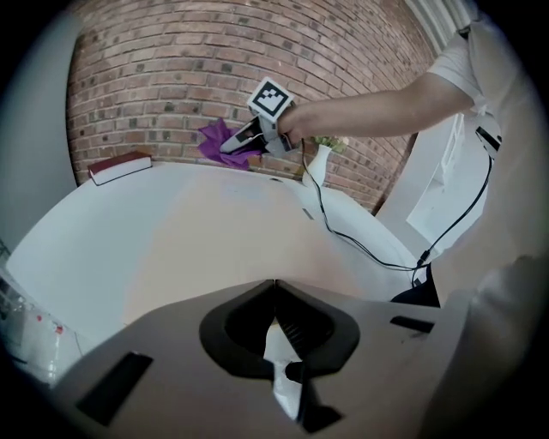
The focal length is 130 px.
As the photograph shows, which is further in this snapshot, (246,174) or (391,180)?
(391,180)

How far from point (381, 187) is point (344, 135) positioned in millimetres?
1100

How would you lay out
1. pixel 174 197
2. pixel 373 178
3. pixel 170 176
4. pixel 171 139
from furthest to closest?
pixel 373 178 > pixel 171 139 > pixel 170 176 > pixel 174 197

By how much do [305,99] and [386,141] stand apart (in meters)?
0.706

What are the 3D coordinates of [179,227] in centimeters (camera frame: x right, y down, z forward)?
(-17.9, 1.8, 20.9)

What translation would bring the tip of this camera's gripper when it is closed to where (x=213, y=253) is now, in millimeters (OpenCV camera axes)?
(-107, 3, 80)

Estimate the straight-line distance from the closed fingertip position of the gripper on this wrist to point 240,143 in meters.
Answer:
0.278

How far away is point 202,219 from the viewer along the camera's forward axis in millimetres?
245

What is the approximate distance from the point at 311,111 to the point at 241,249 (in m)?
0.289

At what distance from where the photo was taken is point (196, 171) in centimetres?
44.6

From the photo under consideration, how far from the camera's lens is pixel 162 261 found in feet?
0.488

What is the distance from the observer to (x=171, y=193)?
28.8 cm

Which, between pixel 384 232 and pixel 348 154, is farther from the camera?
pixel 348 154

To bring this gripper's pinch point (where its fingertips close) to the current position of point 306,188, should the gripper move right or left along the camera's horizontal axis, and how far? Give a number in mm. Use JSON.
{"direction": "right", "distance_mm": 144}

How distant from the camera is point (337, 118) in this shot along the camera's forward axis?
195 mm

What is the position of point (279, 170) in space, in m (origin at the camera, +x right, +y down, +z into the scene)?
(0.017, -0.247, 0.647)

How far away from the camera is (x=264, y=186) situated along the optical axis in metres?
0.482

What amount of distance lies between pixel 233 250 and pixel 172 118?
606 mm

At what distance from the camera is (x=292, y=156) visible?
620 millimetres

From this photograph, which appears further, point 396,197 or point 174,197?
point 396,197

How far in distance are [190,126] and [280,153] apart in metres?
0.449

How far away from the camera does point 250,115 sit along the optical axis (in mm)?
459

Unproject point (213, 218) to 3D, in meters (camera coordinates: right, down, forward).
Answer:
(-0.132, 0.001, 0.257)

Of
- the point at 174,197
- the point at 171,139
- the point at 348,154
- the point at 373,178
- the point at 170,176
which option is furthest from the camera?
the point at 373,178

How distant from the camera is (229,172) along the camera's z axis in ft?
1.694

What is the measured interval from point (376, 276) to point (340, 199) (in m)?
0.475

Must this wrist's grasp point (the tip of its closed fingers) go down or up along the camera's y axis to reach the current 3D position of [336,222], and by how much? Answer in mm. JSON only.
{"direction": "up", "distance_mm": 38}
